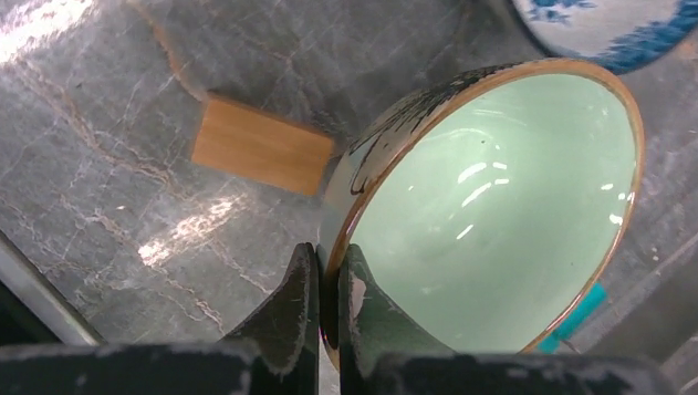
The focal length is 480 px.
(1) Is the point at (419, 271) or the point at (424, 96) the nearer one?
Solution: The point at (424, 96).
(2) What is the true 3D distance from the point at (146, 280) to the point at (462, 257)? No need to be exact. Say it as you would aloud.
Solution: Thirteen centimetres.
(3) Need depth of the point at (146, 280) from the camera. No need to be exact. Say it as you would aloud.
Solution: Twenty centimetres.
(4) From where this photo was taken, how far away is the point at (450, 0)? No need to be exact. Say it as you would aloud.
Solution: Twenty-one centimetres.
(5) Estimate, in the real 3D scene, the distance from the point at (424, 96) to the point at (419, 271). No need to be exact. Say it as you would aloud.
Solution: Eight centimetres.
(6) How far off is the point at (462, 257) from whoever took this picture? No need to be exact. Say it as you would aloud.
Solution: Nineteen centimetres.
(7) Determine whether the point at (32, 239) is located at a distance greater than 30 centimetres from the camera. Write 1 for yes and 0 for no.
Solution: 0
